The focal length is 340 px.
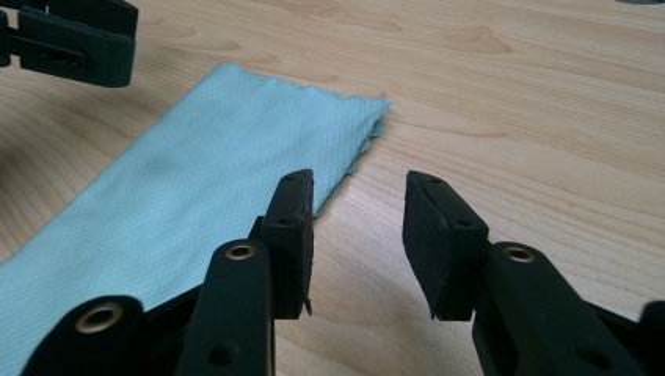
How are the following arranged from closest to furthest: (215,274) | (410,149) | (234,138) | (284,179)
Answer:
1. (215,274)
2. (284,179)
3. (410,149)
4. (234,138)

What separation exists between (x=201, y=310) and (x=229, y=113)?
0.164 m

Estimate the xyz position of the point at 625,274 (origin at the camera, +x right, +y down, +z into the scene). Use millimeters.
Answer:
(105, 31, 121)

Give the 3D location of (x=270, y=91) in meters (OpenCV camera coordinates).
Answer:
(-0.037, -0.058, 0.206)

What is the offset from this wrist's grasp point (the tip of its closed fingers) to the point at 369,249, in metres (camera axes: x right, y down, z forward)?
(0.007, 0.019, 0.030)

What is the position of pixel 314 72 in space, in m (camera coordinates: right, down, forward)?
(-0.011, -0.071, 0.211)

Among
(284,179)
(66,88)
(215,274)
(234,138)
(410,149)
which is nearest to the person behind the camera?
(215,274)

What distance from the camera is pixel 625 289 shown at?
11.9 centimetres

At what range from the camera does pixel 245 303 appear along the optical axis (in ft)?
0.190

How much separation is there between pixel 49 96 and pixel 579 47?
347mm

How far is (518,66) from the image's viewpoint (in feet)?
0.609

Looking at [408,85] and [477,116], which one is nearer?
[477,116]

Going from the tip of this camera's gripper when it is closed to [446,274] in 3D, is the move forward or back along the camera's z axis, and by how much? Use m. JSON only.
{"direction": "back", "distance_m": 0.040}

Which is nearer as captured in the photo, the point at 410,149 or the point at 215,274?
the point at 215,274

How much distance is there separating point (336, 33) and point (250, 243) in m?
0.195

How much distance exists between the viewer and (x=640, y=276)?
120mm

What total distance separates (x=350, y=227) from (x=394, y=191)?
0.026 m

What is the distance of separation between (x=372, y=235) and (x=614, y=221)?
94 millimetres

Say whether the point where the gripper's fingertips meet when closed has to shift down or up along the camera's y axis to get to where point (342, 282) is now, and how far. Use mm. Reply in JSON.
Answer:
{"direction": "down", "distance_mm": 32}

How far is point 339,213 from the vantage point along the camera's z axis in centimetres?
15.4

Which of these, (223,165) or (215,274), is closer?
(215,274)

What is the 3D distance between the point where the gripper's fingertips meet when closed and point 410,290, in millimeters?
43

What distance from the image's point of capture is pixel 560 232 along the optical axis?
0.437 feet

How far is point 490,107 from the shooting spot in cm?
17.3

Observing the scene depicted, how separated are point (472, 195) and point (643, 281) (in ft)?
0.209

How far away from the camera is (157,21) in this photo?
0.280m

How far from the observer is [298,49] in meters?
0.227
